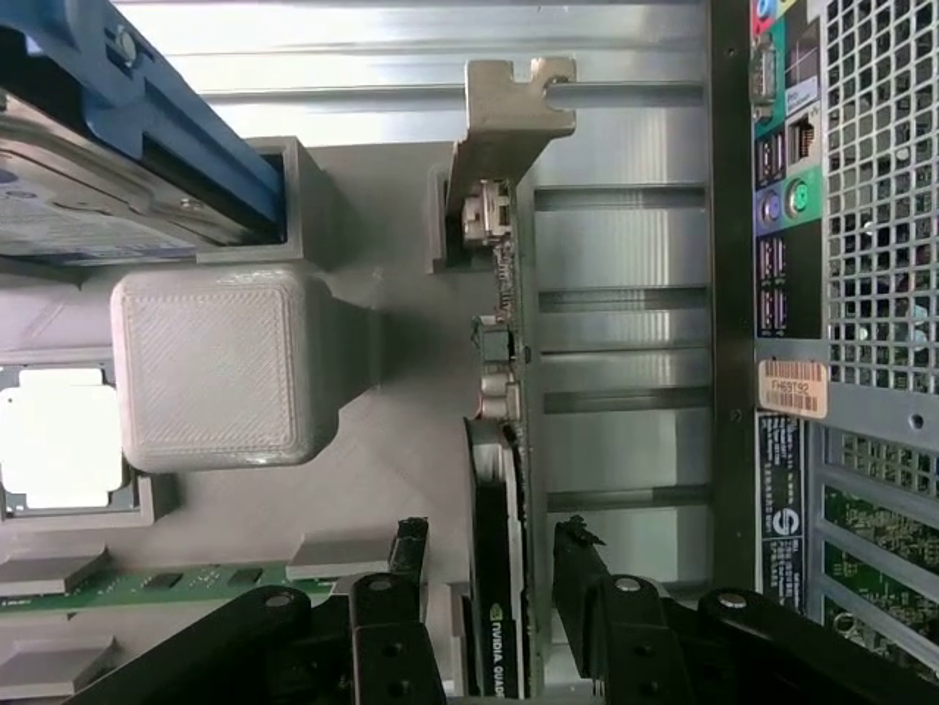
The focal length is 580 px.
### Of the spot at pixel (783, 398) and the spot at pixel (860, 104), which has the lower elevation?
The spot at pixel (783, 398).

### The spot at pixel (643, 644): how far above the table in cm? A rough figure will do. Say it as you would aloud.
Fourteen centimetres.

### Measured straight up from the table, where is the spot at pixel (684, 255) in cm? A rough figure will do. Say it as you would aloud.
Zero centimetres.

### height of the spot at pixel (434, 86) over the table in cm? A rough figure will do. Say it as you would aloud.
Zero centimetres.

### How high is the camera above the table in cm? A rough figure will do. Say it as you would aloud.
Twenty-two centimetres.

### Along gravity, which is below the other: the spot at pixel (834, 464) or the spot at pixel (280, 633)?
The spot at pixel (834, 464).

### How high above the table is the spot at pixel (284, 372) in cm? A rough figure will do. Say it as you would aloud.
Fourteen centimetres.

